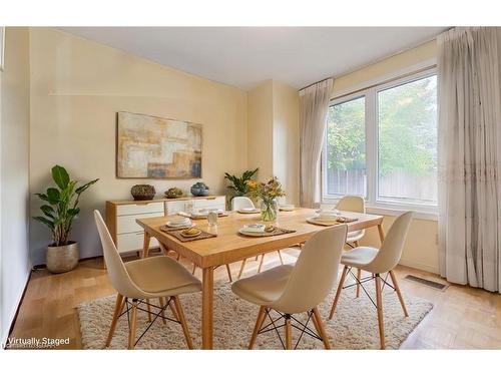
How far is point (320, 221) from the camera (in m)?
1.735
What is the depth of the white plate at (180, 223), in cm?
157.1
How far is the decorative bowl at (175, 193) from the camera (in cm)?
330.9
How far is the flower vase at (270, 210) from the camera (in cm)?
184.5
